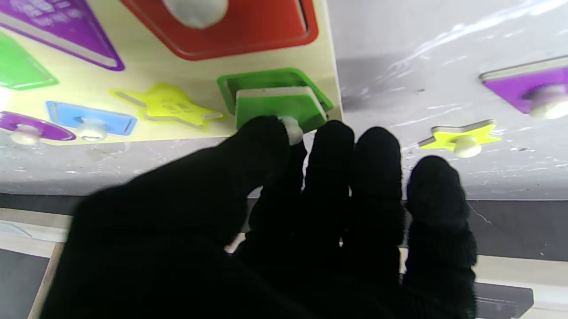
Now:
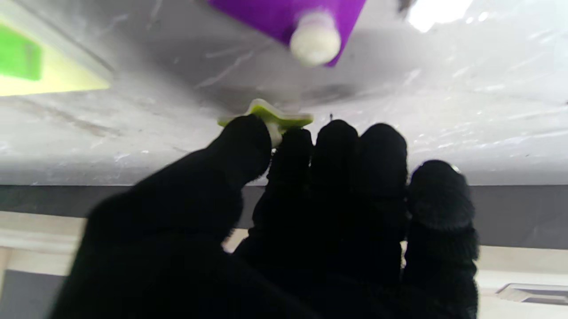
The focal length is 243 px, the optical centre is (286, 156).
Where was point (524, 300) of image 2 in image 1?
out of view
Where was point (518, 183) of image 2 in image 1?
out of view
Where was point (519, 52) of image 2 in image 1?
out of view
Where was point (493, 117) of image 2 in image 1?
out of view
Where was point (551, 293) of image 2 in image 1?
out of view
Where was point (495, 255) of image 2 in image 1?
out of view
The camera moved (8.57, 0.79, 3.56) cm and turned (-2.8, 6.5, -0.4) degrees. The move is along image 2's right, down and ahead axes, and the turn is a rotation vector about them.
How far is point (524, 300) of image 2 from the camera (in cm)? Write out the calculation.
In image 1: out of view, so can't triangulate
Depth by eye ≈ 32.5 cm
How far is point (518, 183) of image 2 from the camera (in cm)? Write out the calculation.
In image 1: out of view, so can't triangulate
Depth by eye ≈ 34.2 cm
